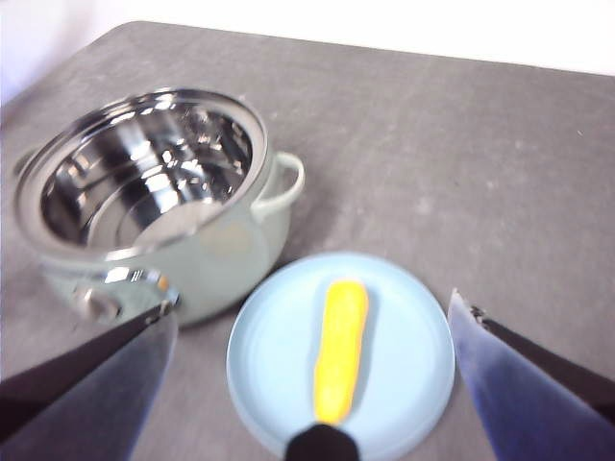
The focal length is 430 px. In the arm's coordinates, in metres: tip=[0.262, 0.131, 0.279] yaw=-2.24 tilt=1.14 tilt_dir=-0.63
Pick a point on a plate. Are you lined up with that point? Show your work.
Plate: pixel (406, 374)
Where the gripper would land, going straight down: below the picture
Error right in the picture ~ 0.062 m
Error up in the picture ~ 0.097 m
Picture right, in the arm's axes = (cos(yaw), sin(yaw)) = (cos(-2.24), sin(-2.24)) = (-0.620, -0.784)
Picture up, in the arm's axes = (-sin(yaw), cos(yaw)) = (0.784, -0.620)
Move = error right * picture right + error up * picture up = 0.062 * (-0.620, -0.784) + 0.097 * (0.784, -0.620) = (0.038, -0.109) m
Goal = tip + move = (0.262, 0.131) + (0.038, -0.109) = (0.300, 0.022) m
Distance to move = sqrt(0.038**2 + (-0.109)**2) = 0.115 m
Lined up (within 0.02 m)? 0.115 >= 0.02, so no
